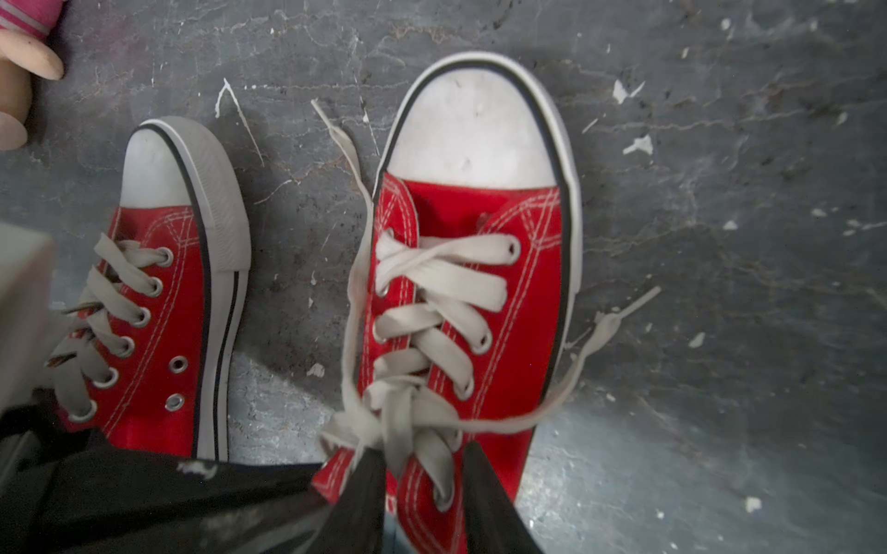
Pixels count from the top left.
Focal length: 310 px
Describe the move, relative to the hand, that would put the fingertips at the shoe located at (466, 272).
0.013 m right; 0.041 m up; 0.035 m forward.
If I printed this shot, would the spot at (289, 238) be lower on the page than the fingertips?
No.
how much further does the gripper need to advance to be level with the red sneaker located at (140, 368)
0.060 m.
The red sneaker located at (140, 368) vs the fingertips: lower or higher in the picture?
Higher.
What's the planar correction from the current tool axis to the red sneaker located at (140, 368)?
0.149 m left; 0.023 m down.
